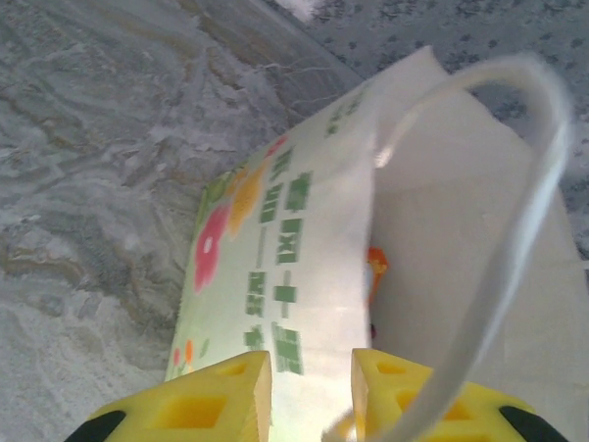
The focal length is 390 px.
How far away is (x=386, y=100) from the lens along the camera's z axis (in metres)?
0.157

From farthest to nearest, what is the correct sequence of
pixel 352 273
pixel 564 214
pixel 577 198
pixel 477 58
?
pixel 577 198 → pixel 477 58 → pixel 564 214 → pixel 352 273

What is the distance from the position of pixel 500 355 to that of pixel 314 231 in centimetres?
17.6

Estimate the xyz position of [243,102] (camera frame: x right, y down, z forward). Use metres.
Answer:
(-0.056, -0.130, 0.425)

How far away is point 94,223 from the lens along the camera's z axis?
32.4 centimetres

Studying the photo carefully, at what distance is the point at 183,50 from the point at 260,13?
0.122 m

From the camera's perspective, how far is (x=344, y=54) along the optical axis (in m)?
0.531

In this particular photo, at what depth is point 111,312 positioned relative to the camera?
31.7cm

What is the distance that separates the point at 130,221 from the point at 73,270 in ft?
0.196

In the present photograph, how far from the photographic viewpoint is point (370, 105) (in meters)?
0.157

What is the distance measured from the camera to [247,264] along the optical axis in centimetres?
20.2

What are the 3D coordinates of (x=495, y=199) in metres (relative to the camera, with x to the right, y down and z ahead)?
(0.126, -0.014, 0.238)

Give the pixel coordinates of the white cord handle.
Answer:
[519,234]

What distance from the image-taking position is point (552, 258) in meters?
0.227

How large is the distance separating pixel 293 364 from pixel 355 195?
0.237 ft

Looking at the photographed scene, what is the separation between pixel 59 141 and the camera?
32.2cm

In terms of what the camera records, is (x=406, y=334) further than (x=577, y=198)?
No

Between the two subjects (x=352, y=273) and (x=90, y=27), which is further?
(x=90, y=27)
